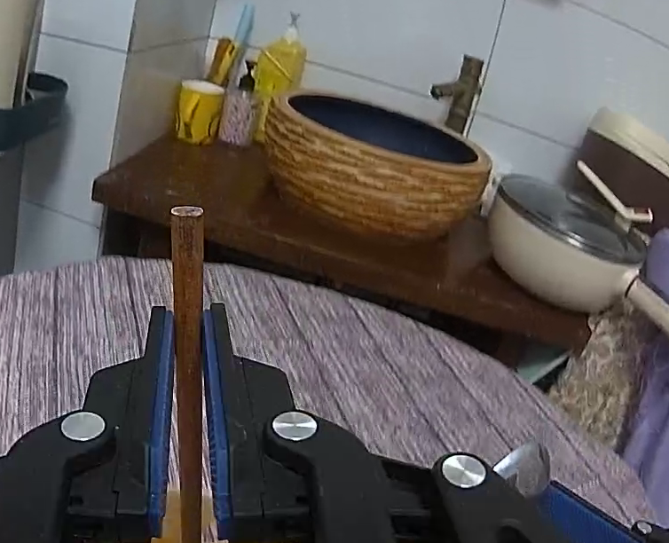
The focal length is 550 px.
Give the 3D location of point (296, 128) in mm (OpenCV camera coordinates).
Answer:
(-51, -202, 755)

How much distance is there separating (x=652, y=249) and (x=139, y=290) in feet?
2.64

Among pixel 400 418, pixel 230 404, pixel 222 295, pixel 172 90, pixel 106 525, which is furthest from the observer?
pixel 172 90

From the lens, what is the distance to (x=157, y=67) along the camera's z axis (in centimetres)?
83.7

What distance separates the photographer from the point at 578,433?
21.63 inches

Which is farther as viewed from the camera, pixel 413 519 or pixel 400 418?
pixel 400 418

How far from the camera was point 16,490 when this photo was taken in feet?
0.20

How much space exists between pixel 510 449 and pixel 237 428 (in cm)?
48.2

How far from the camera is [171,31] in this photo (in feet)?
2.75

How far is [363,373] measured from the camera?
54.0cm

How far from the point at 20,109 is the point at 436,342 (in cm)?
58.4

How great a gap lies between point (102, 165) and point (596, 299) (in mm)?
796

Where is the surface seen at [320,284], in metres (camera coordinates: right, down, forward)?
(-0.019, 0.018, 0.771)

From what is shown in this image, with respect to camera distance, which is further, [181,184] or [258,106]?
[258,106]

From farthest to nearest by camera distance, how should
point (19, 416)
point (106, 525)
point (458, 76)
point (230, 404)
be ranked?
point (458, 76), point (19, 416), point (230, 404), point (106, 525)

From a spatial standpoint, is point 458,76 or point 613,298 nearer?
point 613,298

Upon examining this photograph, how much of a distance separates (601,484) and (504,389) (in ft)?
0.53

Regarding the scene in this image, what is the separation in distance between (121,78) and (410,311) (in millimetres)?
548

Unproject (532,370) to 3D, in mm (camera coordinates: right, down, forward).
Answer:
(331, 167, 848)

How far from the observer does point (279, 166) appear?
0.81 m

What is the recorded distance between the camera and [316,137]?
735mm

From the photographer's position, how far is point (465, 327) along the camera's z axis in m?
0.81

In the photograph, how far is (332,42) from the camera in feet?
3.45
